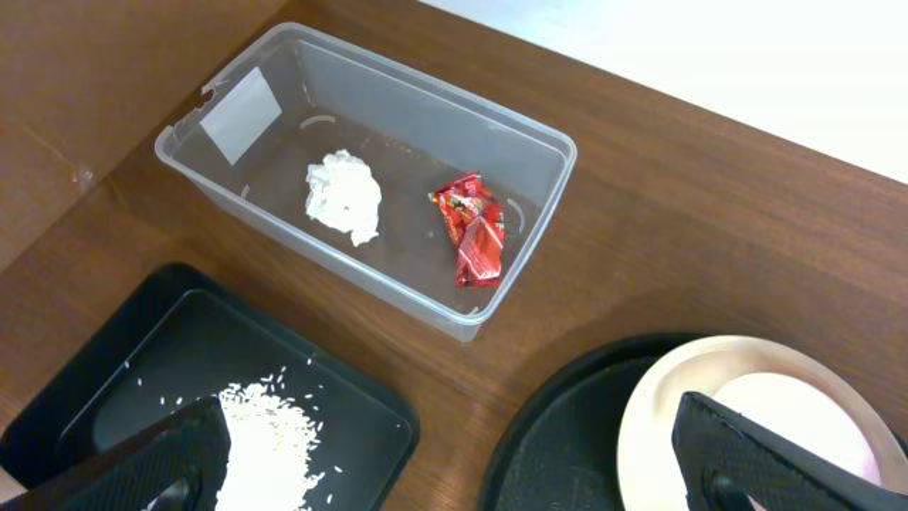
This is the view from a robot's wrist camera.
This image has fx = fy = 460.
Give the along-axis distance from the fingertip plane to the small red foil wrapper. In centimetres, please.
34 cm
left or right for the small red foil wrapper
Right
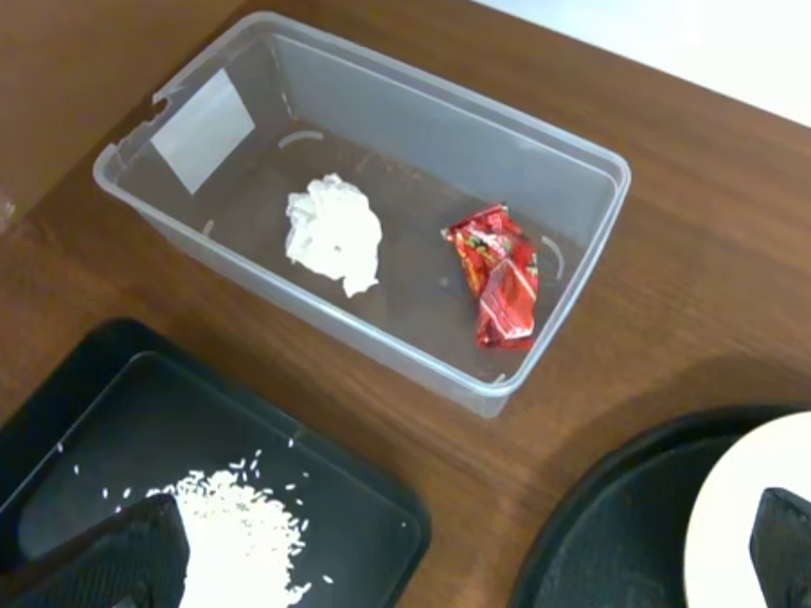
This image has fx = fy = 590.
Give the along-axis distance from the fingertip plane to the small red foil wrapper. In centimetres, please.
34 cm
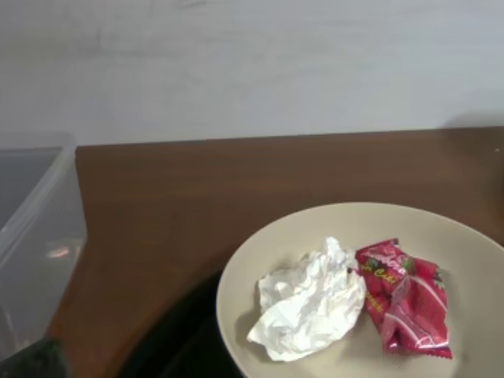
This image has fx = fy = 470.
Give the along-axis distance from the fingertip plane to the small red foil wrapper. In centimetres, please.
17 cm
